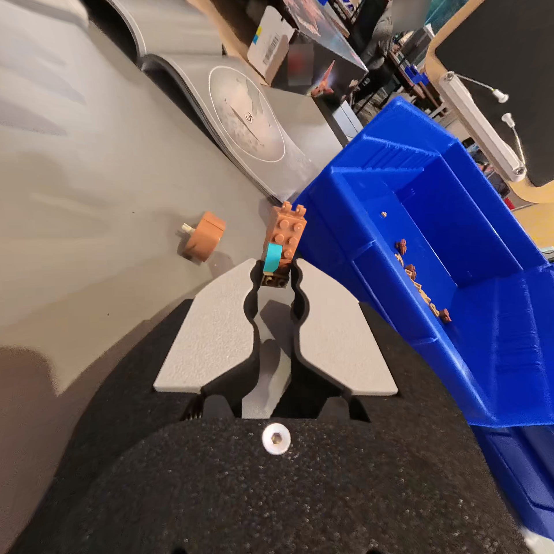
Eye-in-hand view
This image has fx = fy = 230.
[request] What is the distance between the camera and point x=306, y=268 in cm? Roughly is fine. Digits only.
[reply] 12
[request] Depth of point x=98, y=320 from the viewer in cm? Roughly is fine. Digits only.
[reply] 12
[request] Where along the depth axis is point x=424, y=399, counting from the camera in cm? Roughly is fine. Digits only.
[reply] 6
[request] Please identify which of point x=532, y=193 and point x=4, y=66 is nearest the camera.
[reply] point x=4, y=66
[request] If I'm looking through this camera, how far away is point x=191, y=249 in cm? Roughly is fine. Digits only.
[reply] 15
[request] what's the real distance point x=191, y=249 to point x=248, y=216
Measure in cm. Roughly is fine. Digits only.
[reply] 8
